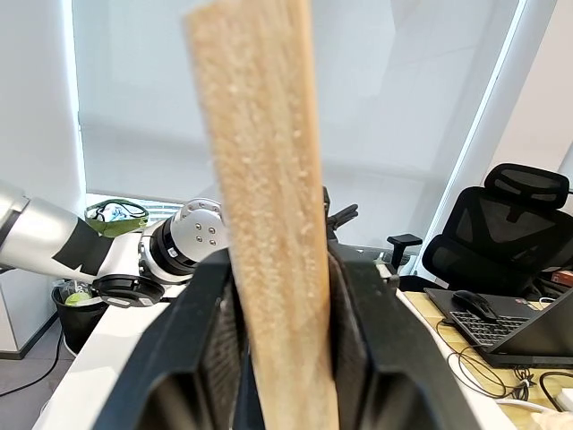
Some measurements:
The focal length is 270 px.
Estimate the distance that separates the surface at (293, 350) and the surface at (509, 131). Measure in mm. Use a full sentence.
A string stretched from the surface at (293, 350) to the surface at (509, 131) would measure 1813 mm.
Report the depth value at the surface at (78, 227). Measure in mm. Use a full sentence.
Looking through the camera, the surface at (78, 227) is about 253 mm away.
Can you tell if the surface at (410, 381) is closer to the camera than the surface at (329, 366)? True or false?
True.
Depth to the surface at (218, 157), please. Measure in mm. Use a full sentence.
The estimated depth of the surface at (218, 157) from the camera is 59 mm.
